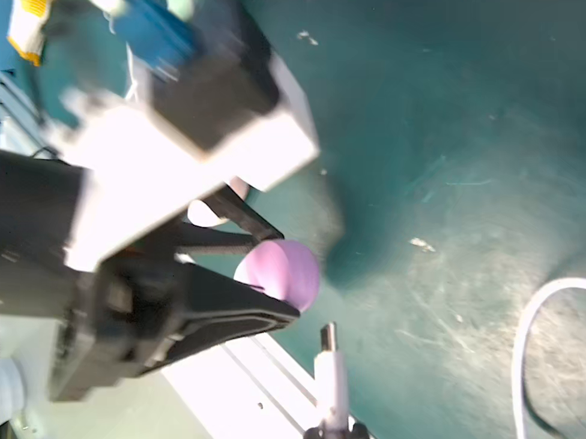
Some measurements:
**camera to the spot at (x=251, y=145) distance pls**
0.127 m

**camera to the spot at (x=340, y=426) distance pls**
0.086 m

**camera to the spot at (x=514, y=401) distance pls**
0.199 m

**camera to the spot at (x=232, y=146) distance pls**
0.125 m

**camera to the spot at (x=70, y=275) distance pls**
0.145 m

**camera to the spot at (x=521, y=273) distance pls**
0.191 m

